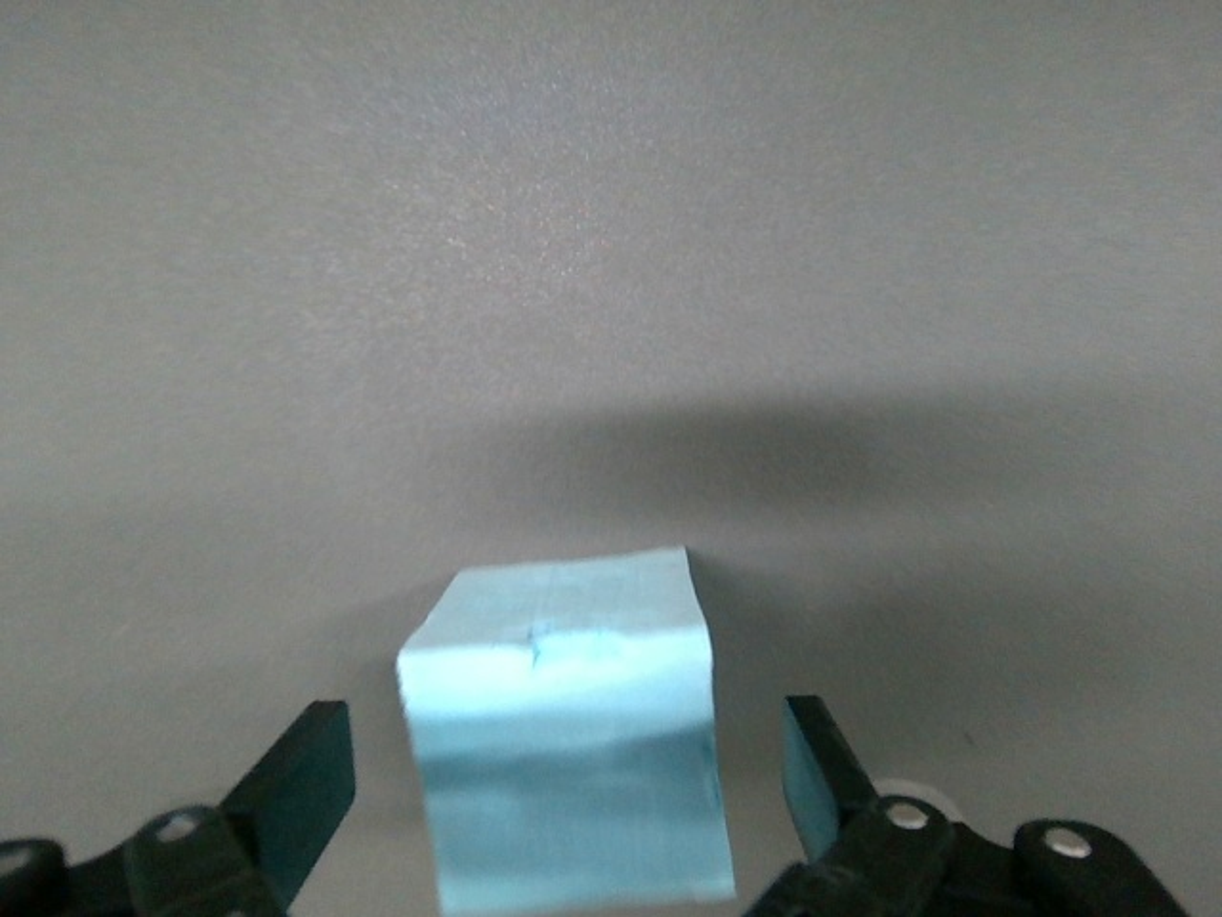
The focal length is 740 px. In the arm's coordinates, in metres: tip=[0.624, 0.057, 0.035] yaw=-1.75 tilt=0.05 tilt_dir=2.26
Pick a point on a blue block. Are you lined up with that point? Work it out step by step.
Blue block: pixel (558, 679)
Where the gripper would land: (570, 746)
Offset right in the image ≈ 0.000 m
Offset up in the image ≈ 0.025 m
Image right, in the arm's axes = (cos(yaw), sin(yaw)) = (cos(-1.75), sin(-1.75)) = (-0.178, -0.984)
Image up, in the arm's axes = (-sin(yaw), cos(yaw)) = (0.984, -0.178)
Move = offset right · image right + offset up · image up = 0.000 · (-0.178, -0.984) + 0.025 · (0.984, -0.178) = (0.025, -0.004) m
Target = tip + move = (0.624, 0.057) + (0.025, -0.004) = (0.649, 0.053) m
Distance to move = √(0.025² + (-0.004)²) = 0.025 m
Lined up (within 0.02 m)? 0.025 ≥ 0.02, so no
